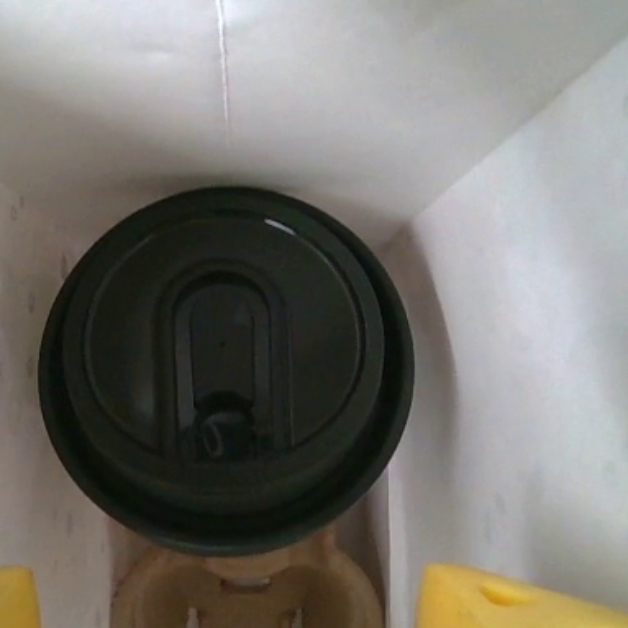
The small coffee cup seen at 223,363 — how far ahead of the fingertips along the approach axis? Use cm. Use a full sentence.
In the gripper's forward direction, the gap from the tips to the small coffee cup seen at 223,363 measures 5.5 centimetres.
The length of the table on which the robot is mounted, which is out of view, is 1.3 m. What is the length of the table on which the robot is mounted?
It is 1.3 m.
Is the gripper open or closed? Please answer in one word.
Open
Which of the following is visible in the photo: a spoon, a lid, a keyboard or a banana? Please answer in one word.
Lid
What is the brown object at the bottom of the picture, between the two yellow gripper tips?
It is a brown moulded cup carrier.
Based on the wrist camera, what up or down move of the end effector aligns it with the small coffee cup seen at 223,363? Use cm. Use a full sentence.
In tool coordinates, the vertical delta from the gripper's pointing axis to the small coffee cup seen at 223,363 is 1.0 centimetres up.
